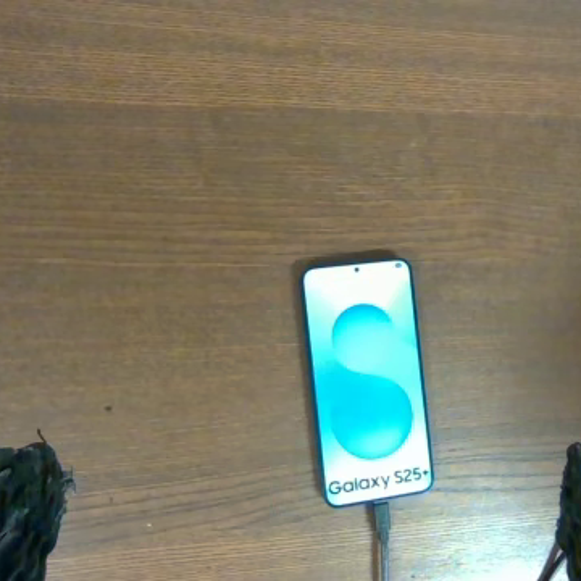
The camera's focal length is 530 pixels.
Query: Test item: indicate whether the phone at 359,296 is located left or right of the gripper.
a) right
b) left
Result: a
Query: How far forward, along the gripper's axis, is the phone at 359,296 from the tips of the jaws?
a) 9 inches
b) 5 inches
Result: a
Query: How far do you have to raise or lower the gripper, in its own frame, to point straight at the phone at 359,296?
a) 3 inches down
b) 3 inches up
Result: a
